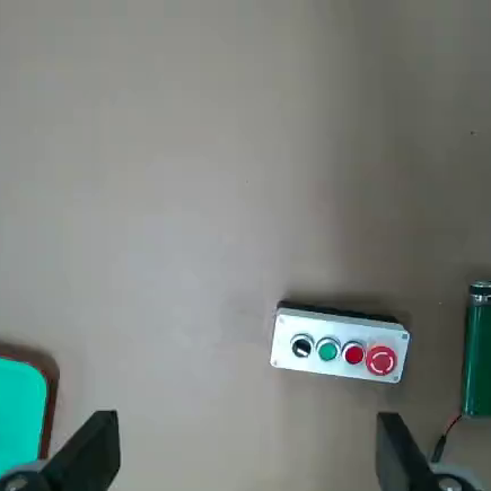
Would reaching the emergency-stop button at pixel <380, 361> require the gripper fingertips to move farther than 20 inches in a straight line? Answer yes or no.
no
In image terms, is the needed movement of the green button at pixel <329, 350> to the left or to the right to align it with the gripper?
left
